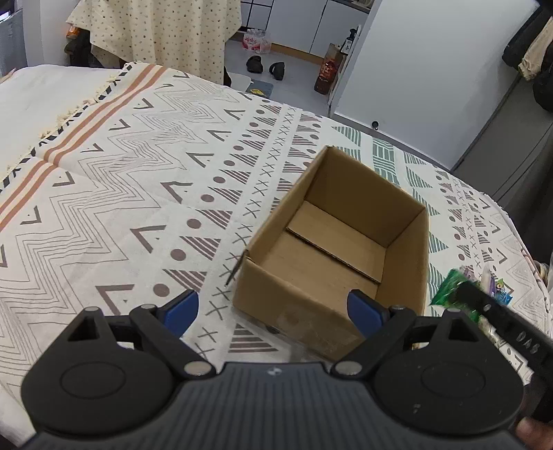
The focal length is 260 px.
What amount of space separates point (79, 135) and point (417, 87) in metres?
1.551

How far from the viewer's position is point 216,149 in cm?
41.1

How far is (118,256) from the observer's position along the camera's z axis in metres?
0.255

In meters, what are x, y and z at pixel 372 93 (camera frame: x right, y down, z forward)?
(0.576, -0.795, 1.259)

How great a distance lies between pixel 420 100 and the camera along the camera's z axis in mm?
1183

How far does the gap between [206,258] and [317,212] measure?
167 mm

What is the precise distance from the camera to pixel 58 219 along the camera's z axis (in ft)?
0.847

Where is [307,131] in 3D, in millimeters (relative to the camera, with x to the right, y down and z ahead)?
(70, -201, 493)

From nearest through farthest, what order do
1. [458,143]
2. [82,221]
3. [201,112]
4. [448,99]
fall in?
[82,221] → [201,112] → [448,99] → [458,143]

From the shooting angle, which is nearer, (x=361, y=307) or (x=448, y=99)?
(x=361, y=307)

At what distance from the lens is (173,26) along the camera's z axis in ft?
1.711

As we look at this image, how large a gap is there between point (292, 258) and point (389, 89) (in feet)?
4.554

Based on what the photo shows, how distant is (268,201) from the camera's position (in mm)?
359

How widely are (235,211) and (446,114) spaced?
1.540 m

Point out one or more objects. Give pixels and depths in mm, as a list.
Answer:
- patterned cloth (137,172): 336 mm

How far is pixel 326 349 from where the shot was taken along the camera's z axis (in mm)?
210

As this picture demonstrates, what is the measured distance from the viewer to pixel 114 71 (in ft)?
1.580

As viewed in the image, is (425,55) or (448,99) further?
(448,99)
